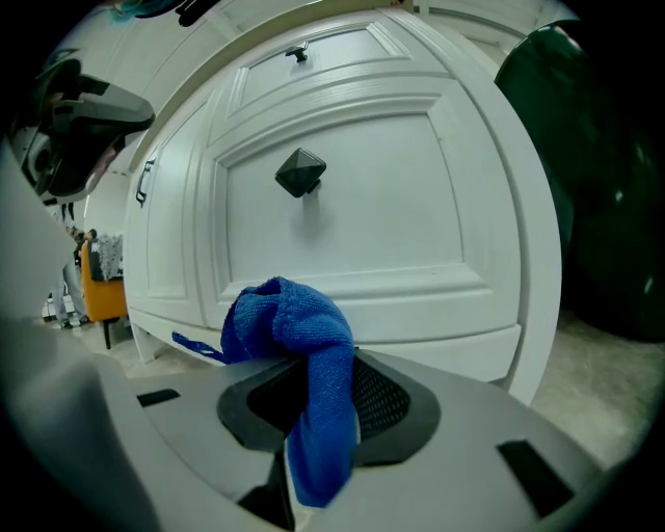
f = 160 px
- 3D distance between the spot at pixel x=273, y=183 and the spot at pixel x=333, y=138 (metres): 0.060
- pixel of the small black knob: x=299, y=173
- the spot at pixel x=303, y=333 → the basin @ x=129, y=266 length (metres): No basin visible.
